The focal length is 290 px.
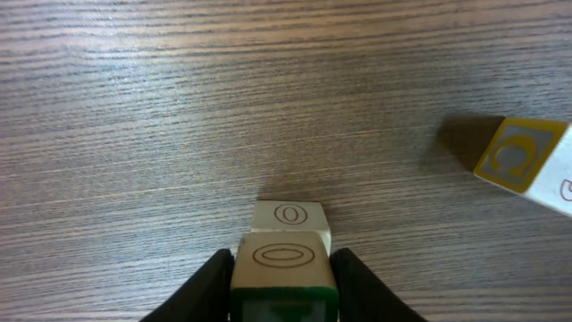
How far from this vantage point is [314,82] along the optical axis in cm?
12.5

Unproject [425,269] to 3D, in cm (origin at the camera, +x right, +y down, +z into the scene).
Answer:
(7.2, 5.5, 14.8)

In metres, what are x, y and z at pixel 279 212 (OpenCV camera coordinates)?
(-0.003, 0.022, 0.126)

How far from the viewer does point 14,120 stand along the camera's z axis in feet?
0.410

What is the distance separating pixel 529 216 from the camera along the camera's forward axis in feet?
0.467

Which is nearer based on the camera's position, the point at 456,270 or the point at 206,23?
the point at 206,23

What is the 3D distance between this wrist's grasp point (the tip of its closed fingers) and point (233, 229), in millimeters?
51

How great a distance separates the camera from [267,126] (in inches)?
5.06

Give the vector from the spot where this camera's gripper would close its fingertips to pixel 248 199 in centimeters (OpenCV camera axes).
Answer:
(-1.7, -1.6, 4.1)

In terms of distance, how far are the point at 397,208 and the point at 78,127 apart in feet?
0.494

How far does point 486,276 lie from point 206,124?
0.161 metres

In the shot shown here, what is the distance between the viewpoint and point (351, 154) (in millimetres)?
132

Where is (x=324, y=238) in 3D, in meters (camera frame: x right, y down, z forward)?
(0.015, 0.030, 0.116)

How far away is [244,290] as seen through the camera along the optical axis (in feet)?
0.248

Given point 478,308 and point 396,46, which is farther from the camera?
point 478,308

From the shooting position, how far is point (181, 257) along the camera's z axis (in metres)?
0.143

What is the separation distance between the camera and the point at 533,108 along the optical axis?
13.0cm

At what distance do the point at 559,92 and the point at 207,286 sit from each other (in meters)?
0.164

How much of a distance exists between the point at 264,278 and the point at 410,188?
8.9cm

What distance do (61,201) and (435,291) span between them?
0.627ft

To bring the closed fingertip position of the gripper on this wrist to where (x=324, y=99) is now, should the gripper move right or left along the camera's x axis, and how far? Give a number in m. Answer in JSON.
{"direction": "right", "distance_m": 0.018}

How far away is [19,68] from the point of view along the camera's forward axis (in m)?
0.120

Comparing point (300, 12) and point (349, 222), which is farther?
point (349, 222)

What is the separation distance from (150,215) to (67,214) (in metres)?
0.039

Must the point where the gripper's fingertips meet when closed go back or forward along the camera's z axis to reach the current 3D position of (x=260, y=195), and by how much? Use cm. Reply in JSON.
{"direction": "forward", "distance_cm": 4.1}
